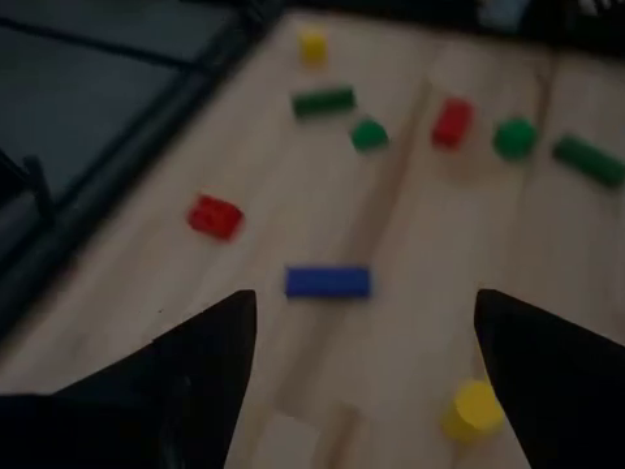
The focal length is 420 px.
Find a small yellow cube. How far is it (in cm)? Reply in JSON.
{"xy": [311, 38], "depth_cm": 55.5}
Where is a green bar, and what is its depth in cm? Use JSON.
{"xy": [607, 170], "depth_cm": 41.8}
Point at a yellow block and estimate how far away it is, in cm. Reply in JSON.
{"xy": [474, 417], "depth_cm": 26.0}
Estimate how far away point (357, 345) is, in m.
0.351
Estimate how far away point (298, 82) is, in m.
0.549
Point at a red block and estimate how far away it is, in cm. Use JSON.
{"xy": [214, 216], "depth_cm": 41.1}
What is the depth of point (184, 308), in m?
0.380
